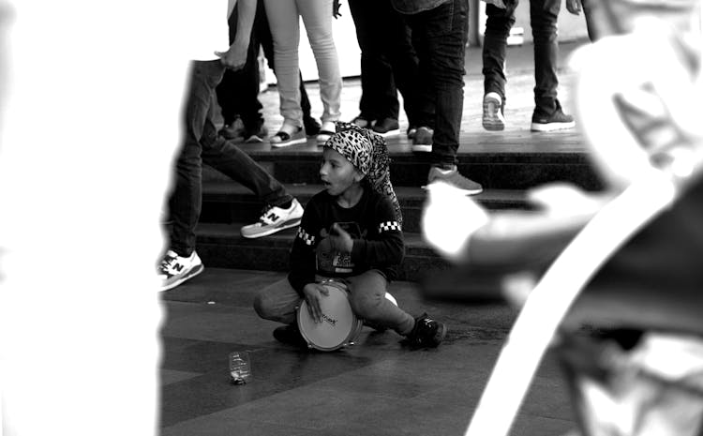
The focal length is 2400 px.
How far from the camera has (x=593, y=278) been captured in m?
2.65

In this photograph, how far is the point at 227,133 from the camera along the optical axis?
53.5ft

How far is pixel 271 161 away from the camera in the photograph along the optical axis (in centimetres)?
1428

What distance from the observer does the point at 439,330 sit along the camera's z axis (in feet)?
29.4

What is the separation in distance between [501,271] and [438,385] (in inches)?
201

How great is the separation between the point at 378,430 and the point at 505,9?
270 inches

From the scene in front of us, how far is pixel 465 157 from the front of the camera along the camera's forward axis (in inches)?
489

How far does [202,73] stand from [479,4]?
75.3 ft

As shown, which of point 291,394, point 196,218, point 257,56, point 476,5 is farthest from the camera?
point 476,5

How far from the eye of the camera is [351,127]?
9.64 m

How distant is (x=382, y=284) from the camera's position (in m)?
9.29

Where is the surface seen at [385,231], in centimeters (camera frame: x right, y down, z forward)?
(13, 5, 922)

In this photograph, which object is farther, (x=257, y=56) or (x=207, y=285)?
(x=257, y=56)

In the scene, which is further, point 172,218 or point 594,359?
point 172,218

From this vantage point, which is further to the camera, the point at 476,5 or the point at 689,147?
the point at 476,5

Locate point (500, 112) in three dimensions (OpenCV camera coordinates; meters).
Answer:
(0.88, -0.62, 14.14)

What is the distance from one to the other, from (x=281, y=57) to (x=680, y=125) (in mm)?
11501

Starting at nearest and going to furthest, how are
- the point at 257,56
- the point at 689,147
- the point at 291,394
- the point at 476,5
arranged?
the point at 689,147
the point at 291,394
the point at 257,56
the point at 476,5

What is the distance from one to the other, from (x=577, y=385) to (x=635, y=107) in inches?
13.0

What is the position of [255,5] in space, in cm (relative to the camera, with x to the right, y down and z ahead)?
(-49, -109, 1228)

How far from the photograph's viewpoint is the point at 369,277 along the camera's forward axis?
30.6 feet

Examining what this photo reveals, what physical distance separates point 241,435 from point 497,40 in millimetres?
7231

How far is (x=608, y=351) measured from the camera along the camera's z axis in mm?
2691
